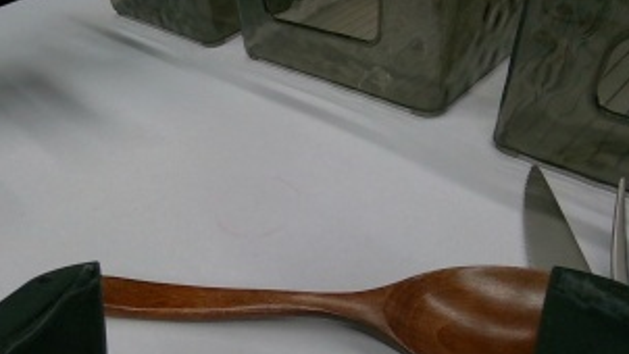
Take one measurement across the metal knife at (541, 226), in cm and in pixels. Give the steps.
Actual size ≈ 1.7 cm
Endpoints: (523, 235), (563, 216)
Size in the image = √((563 − 523)² + (235 − 216)²) = 44 px
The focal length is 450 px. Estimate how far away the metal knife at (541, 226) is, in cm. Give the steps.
Distance from the camera = focal length × actual size ÷ size in the image = 450 × 1.7 ÷ 44 = 17.4 cm
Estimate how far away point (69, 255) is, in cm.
20.5
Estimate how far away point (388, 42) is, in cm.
21.9
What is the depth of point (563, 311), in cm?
7.8
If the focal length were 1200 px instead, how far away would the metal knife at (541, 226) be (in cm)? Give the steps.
Distance from the camera = focal length × actual size ÷ size in the image = 1200 × 1.7 ÷ 44 = 46.4 cm
